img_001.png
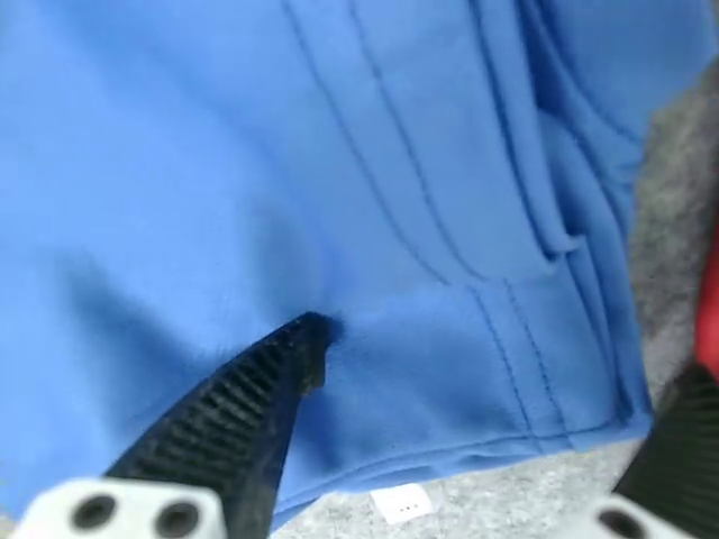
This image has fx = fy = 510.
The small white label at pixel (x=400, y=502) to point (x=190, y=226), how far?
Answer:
About 114mm.
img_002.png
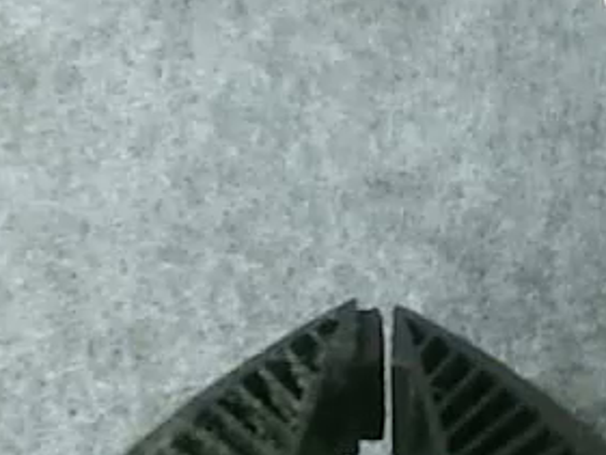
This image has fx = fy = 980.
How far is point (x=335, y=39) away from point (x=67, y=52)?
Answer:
They're about 40mm apart.
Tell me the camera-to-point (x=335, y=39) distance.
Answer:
That's 138mm.
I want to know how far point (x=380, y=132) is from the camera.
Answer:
Looks like 136mm.
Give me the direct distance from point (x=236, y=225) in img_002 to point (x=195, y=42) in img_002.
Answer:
27mm
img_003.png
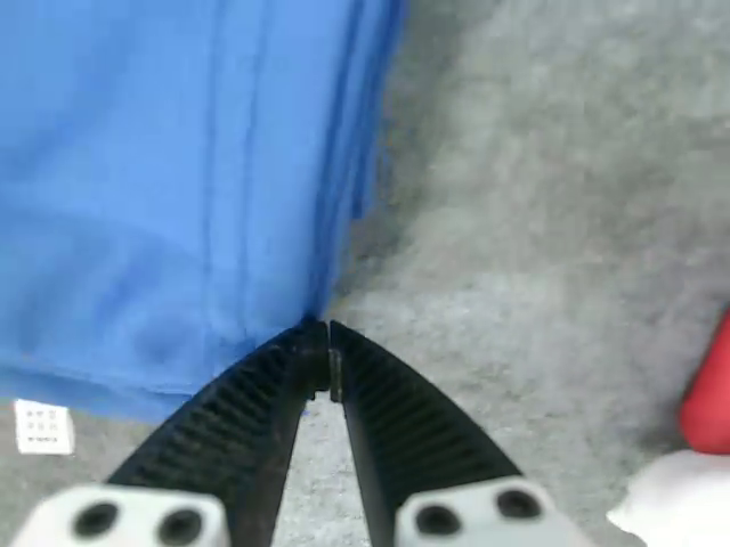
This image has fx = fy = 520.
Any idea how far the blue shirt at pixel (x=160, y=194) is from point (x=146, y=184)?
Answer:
Roughly 4mm.
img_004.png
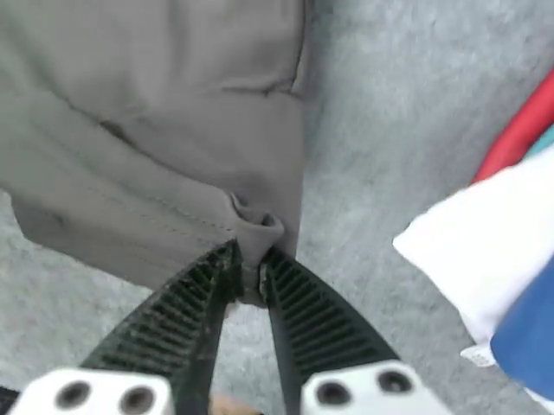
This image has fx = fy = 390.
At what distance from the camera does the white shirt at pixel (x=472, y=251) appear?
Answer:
The camera is 168mm from the white shirt at pixel (x=472, y=251).
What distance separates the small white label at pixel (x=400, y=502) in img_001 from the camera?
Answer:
The depth is 170mm.
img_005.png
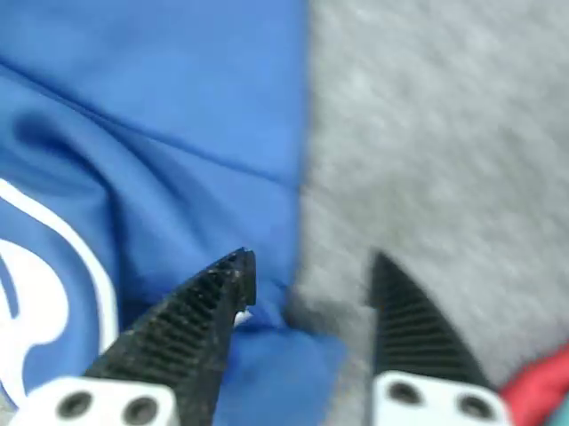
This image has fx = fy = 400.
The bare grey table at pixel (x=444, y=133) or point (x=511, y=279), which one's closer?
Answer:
The closer one is the bare grey table at pixel (x=444, y=133).
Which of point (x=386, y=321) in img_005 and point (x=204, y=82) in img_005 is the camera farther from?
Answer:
Point (x=204, y=82) in img_005 is more distant.
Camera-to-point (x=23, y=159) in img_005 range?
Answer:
I'd say 143mm.
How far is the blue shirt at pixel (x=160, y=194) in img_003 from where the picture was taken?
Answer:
About 122mm from the camera.
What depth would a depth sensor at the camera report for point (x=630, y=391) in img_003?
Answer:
Its depth is about 152mm.
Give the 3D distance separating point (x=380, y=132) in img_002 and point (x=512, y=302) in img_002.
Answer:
Somewhere around 30mm.
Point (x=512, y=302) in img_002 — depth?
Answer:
About 130mm from the camera.
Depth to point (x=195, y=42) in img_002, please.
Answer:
Looks like 144mm.
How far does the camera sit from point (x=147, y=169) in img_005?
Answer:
It's about 149mm away.
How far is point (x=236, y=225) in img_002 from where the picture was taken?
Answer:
Close to 141mm.
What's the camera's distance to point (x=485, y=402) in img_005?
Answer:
Looks like 74mm.
